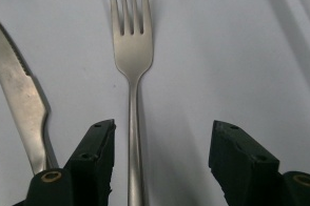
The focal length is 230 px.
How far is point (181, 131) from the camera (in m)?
0.129
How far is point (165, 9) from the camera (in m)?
0.137
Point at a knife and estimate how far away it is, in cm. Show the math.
Location: (16, 88)
Opposite edges: (2, 87), (33, 76)
Size in the image = √((33 − 2)² + (87 − 76)²) = 33 px
Physical size ≈ 2.0 cm
Distance from the camera = focal length × physical size / size in the image = 230 × 2.0 / 33 = 13.9 cm
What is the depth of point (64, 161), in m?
0.134
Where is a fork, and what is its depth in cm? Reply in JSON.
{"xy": [133, 45], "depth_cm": 13.7}
